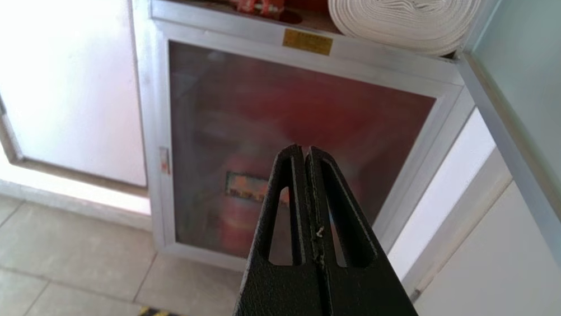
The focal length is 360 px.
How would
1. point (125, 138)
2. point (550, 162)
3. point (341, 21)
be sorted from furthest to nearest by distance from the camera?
point (125, 138) → point (341, 21) → point (550, 162)

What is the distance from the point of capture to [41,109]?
3.922 feet

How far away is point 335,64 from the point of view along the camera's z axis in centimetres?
71.5

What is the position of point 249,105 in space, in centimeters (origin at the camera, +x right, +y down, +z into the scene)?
(-6.9, -11.7, 80.7)

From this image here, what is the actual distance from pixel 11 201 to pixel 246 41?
1314 millimetres

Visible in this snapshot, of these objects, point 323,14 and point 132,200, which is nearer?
point 323,14

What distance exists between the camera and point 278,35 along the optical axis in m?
0.701

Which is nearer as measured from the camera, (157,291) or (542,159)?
(542,159)

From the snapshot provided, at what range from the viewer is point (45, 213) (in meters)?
1.419

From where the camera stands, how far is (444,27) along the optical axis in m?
0.676

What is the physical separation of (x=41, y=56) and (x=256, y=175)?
751 mm

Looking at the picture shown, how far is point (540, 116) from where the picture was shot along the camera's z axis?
1.435 ft

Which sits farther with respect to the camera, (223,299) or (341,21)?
(223,299)

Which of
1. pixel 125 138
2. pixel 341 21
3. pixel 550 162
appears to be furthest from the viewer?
pixel 125 138

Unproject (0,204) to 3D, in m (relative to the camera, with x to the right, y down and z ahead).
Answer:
(-1.124, 0.185, 1.417)

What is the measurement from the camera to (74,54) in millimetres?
1052

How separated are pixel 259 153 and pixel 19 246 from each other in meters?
1.047

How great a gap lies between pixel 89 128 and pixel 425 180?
1.062m

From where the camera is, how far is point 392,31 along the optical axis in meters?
0.695

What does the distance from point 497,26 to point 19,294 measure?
149.8 cm

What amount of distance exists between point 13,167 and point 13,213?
0.189 m

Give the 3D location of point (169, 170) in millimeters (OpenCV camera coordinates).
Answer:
(-295, 34, 965)

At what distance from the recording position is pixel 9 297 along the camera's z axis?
1.152 m
